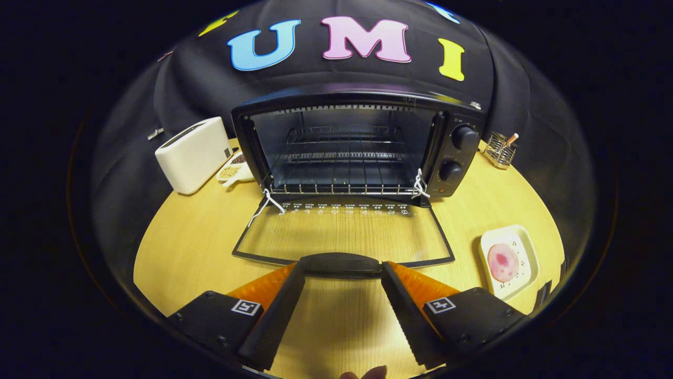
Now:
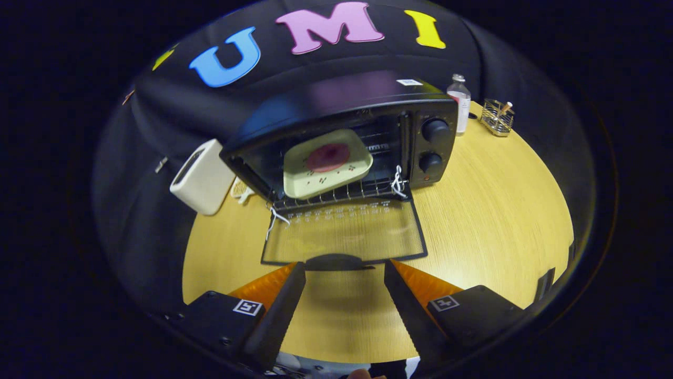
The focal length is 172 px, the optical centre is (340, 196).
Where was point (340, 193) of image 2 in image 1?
[356, 186]
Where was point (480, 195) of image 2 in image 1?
[485, 212]
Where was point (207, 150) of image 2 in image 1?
[208, 124]
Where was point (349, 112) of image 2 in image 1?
[399, 96]
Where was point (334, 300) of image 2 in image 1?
[329, 315]
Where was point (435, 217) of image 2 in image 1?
[445, 227]
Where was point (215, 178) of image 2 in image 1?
[205, 155]
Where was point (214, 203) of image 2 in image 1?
[194, 183]
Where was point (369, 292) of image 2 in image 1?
[377, 306]
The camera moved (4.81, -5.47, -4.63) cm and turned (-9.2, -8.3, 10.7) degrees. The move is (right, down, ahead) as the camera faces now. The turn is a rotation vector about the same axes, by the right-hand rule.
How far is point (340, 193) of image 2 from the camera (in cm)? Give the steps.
Same point in image 1: (356, 186)
Lens distortion: small
Corrected for the turn = (356, 186) rotated by (9.2, 8.3, -10.7) degrees = (377, 152)
Disparity in y = 152 - 193 = -41 px
Pixels from centre = 152 - 196 = -44 px
Depth = (focal length * move down - pixels from centre * move ahead) / disparity = (172 * (-5.47) - (-44) * (-4.63)) / (-41) = (-940.84 - 203.72) / (-41) = -1144.56 / (-41) = 27.9 cm
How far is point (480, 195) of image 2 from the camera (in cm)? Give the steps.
Same point in image 1: (485, 212)
Lens distortion: too large to triangulate
Depth: about 24.9 cm
